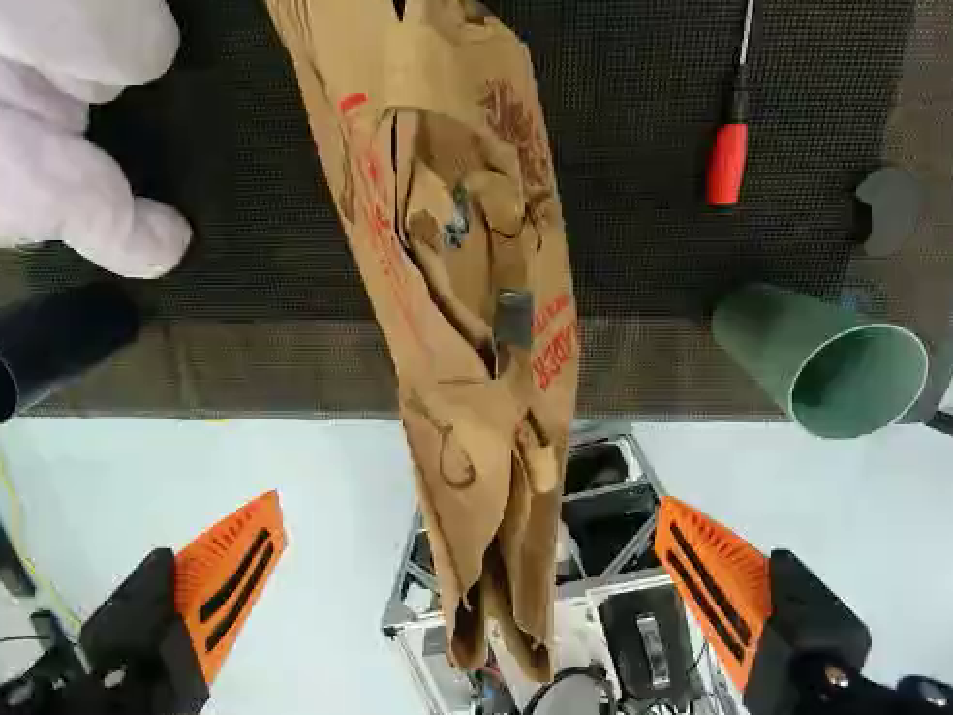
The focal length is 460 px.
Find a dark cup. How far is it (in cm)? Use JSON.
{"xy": [24, 351], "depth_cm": 36.2}
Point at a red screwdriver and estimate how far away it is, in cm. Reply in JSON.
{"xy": [727, 159], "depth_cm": 38.4}
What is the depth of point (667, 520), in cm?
17.2
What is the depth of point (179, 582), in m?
0.128
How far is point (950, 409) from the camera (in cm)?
110.8
